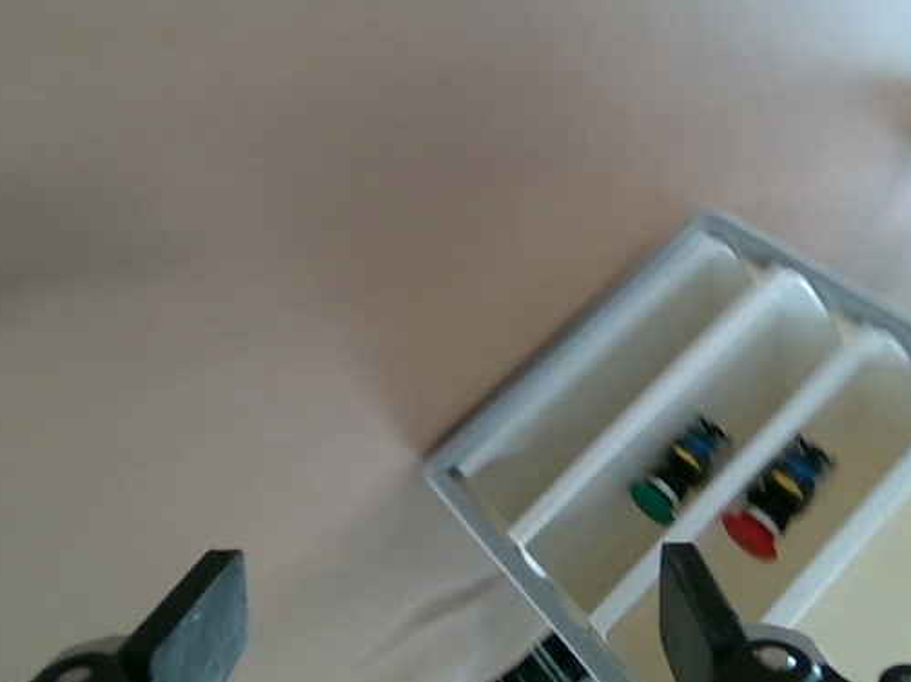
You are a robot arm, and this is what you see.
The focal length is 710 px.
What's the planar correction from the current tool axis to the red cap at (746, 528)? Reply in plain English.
It's 16.7 centimetres to the right and 11.1 centimetres down.
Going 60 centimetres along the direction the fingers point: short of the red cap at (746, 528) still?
No
